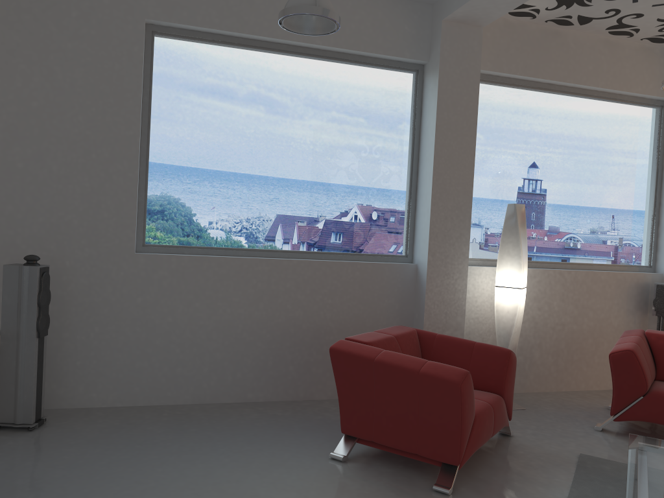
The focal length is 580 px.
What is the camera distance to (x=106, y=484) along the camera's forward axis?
3.16 meters

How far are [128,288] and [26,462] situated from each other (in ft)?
4.77

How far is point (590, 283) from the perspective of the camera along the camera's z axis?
571 cm

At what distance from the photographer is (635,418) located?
4.36 m

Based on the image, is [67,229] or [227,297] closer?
[67,229]

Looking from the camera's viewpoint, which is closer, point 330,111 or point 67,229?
point 67,229

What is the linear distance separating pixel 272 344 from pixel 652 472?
112 inches

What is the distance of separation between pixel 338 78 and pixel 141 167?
1.83 m

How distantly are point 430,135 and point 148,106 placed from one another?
2.36 meters

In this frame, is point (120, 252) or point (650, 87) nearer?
point (120, 252)

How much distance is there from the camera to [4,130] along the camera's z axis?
416 cm

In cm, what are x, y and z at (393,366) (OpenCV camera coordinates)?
(37, 72, 351)

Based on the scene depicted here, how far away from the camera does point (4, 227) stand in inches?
165

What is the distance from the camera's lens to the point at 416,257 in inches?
204

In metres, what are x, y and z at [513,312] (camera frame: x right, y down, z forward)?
(1.56, 0.54, 4.94)

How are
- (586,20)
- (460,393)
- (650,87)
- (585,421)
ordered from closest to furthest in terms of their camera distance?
1. (460,393)
2. (585,421)
3. (586,20)
4. (650,87)

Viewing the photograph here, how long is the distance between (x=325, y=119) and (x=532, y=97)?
211cm

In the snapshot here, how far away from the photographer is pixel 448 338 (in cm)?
435

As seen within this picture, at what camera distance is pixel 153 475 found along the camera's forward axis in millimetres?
3301

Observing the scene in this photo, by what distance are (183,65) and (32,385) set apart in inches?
104

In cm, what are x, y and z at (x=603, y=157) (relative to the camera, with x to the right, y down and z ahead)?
(276, -93, 584)

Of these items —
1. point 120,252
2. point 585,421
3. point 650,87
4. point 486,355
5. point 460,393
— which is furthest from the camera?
point 650,87

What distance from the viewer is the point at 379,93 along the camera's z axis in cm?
511
